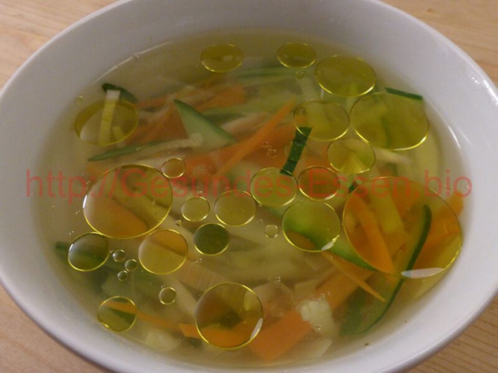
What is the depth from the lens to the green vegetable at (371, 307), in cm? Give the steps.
Opposite edges: (431, 217), (342, 334)
Physical size across the line of sight ≈ 5.1 cm
Apparent size = sqrt((431 - 342)^2 + (334 - 217)^2) = 147 px
Focal length ≈ 450 px
Distance from the camera = focal length * physical size / apparent size = 450 * 5.1 / 147 = 15.6 cm
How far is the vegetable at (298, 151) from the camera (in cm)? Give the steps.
Opposite edges: (305, 126), (286, 175)
Physical size across the line of sight ≈ 2.0 cm
Apparent size = sqrt((305 - 286)^2 + (175 - 126)^2) = 53 px
Distance from the camera = focal length * physical size / apparent size = 450 * 2.0 / 53 = 17.0 cm
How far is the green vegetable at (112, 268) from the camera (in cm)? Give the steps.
Opposite edges: (61, 261), (163, 285)
Physical size across the line of sight ≈ 3.6 cm
Apparent size = sqrt((163 - 61)^2 + (285 - 261)^2) = 105 px
Distance from the camera = focal length * physical size / apparent size = 450 * 3.6 / 105 = 15.4 cm
